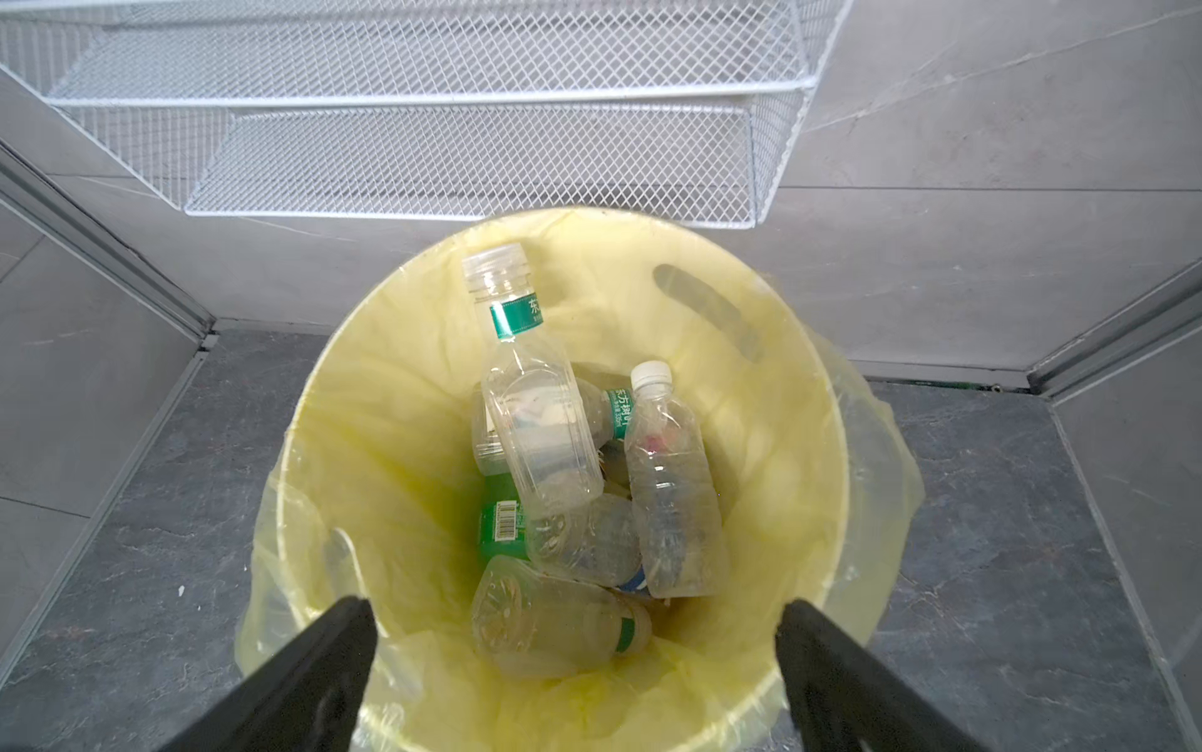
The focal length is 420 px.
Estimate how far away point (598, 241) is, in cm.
27.2
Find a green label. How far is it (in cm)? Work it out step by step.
Position in the image: (515, 317)
Opposite edges: (494, 322), (540, 310)
Size in the image = √((540 - 494)² + (322 - 310)²) = 48 px
True size ≈ 2.9 cm
Depth = focal length · true size / size in the image = 420 · 2.9 / 48 = 25.4 cm
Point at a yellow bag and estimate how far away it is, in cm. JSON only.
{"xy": [369, 515], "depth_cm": 23.9}
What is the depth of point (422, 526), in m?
0.30
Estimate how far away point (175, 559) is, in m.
0.49
